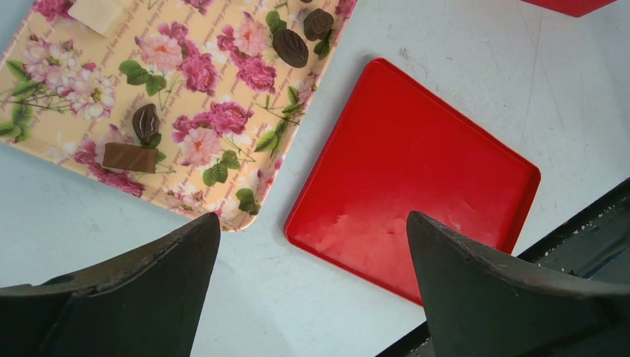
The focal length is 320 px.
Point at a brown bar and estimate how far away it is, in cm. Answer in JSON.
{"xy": [125, 156], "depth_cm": 25.0}
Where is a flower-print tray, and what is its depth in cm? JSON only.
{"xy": [186, 59], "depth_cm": 27.0}
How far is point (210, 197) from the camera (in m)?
0.278
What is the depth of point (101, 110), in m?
0.254
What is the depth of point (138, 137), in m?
0.259
